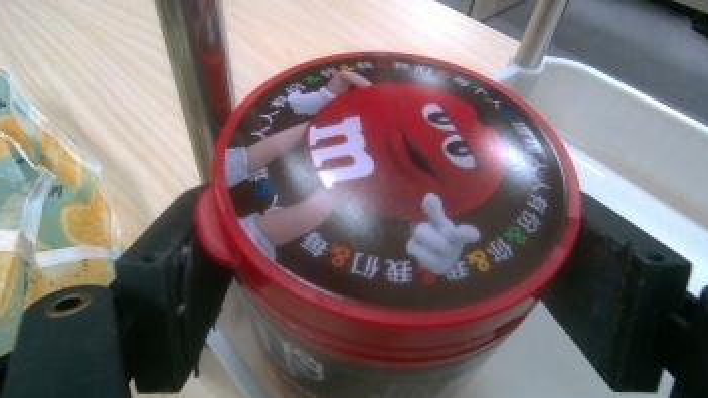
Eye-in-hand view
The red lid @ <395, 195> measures 0.06m across.
